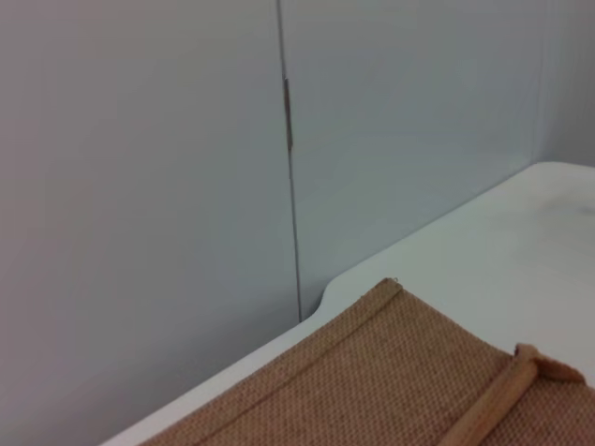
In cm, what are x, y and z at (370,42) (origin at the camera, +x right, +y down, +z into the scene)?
(5.2, -13.0, 41.3)

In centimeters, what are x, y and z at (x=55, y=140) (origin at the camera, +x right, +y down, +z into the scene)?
(-11.3, -3.9, 26.9)

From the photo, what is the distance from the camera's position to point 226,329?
0.38 metres

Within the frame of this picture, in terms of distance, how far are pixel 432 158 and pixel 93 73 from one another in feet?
1.06

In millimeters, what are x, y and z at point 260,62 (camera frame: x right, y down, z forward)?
(-22, -97, 344)

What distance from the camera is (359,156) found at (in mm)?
435

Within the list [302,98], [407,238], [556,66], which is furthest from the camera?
[556,66]

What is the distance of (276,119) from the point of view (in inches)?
14.35

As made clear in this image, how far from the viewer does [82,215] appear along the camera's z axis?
0.29 m

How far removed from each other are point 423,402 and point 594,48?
0.60m

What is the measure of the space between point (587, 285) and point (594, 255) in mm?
53

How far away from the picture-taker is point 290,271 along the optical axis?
41.1cm

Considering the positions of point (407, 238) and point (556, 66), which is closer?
point (407, 238)

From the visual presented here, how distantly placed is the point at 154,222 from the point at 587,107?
0.64m

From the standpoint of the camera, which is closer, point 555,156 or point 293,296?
point 293,296

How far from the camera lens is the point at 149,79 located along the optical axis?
0.29 m

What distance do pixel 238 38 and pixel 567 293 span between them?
0.29m

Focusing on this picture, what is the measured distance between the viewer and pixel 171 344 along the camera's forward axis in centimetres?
35.0

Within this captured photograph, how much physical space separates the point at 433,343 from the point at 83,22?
0.24m

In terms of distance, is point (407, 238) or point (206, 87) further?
point (407, 238)

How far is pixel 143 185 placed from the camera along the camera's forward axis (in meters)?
0.31

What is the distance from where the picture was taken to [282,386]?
0.30 metres

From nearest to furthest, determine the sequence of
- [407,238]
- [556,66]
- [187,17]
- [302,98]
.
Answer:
[187,17]
[302,98]
[407,238]
[556,66]
